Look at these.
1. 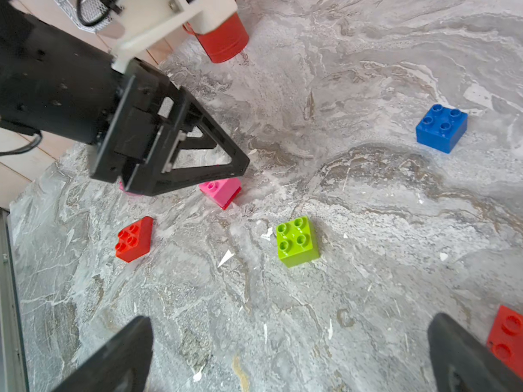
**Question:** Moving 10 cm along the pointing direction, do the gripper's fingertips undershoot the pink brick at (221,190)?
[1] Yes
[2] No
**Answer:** 1

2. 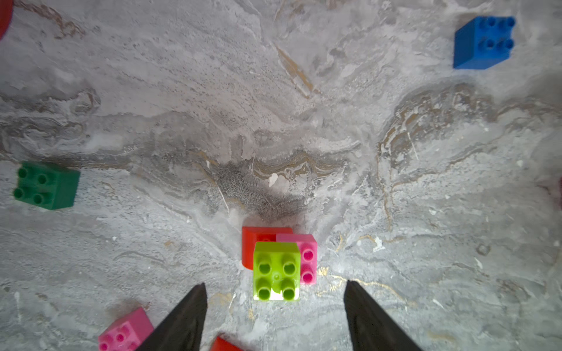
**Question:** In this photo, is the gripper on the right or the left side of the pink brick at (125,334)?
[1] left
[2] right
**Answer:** 2

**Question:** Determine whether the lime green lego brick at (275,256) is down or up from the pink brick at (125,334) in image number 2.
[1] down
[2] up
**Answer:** 2

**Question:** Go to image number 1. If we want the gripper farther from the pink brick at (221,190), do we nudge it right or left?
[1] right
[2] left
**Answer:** 1

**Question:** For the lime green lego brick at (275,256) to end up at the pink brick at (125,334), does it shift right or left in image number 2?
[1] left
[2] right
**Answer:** 1

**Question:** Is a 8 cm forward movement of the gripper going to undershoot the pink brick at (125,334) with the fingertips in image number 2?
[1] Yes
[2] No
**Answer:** 2

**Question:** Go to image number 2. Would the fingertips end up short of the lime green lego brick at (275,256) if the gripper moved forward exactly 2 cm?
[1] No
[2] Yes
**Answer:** 2

